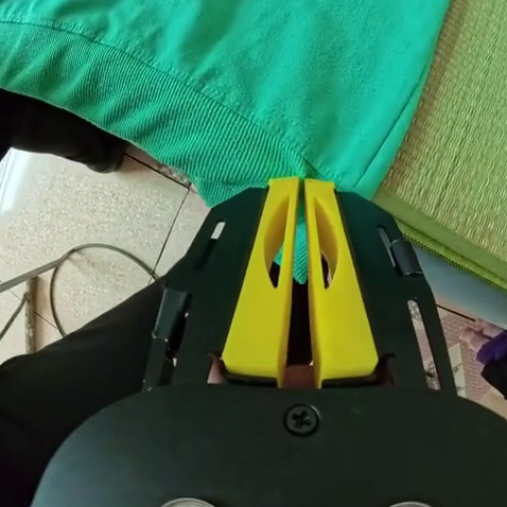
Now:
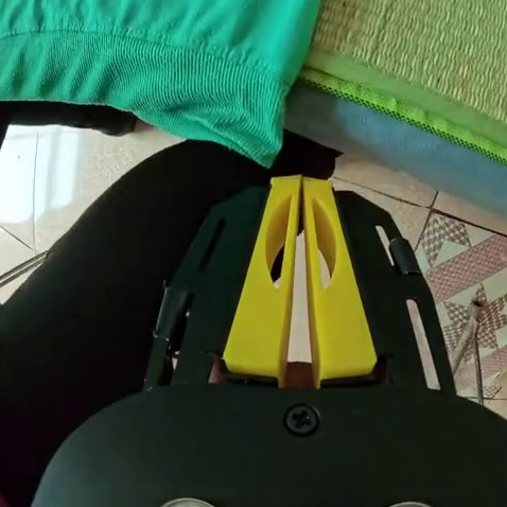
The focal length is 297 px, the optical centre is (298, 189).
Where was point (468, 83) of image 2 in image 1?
[492, 234]
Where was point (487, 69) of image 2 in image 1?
[506, 224]
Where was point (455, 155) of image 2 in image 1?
[471, 284]
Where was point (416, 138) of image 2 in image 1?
[448, 272]
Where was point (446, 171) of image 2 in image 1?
[457, 291]
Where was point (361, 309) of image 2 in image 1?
on the gripper
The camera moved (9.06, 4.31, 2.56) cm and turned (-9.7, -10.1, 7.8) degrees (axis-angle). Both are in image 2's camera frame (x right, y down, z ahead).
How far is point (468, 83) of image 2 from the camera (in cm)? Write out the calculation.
In image 1: (492, 234)
Lens distortion: too large to triangulate
Estimated depth ≈ 15.5 cm
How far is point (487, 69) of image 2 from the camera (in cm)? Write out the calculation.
In image 1: (506, 224)
Lens distortion: too large to triangulate
Estimated depth ≈ 15.2 cm
